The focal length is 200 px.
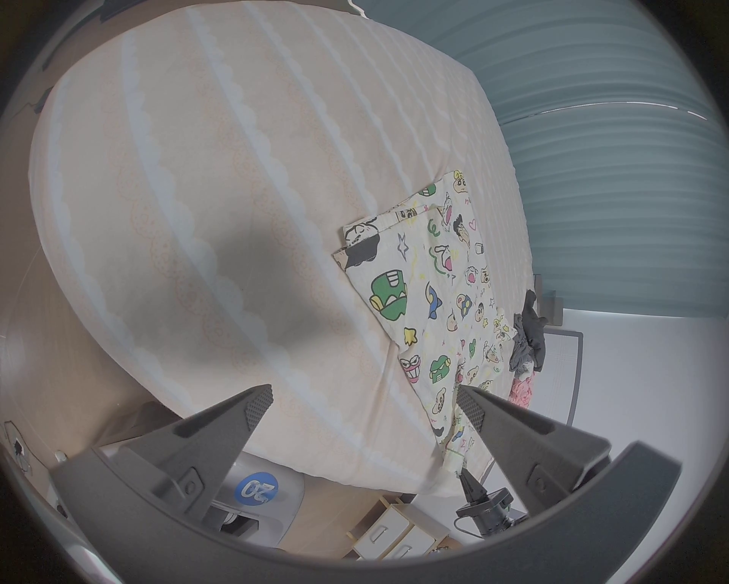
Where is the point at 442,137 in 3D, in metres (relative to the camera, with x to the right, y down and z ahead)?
(0.143, -0.281, 0.287)

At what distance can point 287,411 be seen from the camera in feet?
0.472

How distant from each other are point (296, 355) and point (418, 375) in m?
0.159

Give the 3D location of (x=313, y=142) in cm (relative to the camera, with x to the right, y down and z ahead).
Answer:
(-4.5, -13.4, 14.8)

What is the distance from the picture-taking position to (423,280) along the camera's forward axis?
212 millimetres

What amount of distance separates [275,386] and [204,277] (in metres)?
0.096

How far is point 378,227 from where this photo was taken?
0.550 feet

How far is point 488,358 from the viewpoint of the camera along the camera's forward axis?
45.8cm

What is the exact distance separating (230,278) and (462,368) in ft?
1.291

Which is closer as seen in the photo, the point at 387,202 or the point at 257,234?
the point at 257,234

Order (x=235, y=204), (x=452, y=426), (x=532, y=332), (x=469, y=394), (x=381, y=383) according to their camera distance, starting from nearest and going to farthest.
(x=469, y=394)
(x=235, y=204)
(x=381, y=383)
(x=452, y=426)
(x=532, y=332)

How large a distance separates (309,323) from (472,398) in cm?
12.4

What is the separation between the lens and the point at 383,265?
0.174 metres

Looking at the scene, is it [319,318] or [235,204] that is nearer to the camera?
[235,204]

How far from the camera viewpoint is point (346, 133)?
0.556 feet

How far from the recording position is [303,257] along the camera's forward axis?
0.149 m

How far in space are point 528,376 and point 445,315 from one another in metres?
1.038

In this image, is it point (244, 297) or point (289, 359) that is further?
point (289, 359)

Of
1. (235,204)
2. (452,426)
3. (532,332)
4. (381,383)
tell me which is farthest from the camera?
(532,332)

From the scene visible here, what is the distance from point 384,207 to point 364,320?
12.3 centimetres

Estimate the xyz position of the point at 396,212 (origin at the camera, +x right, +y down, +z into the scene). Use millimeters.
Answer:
(33, -83, 194)

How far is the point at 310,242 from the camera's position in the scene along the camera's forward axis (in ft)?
0.500

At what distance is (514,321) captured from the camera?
688 millimetres
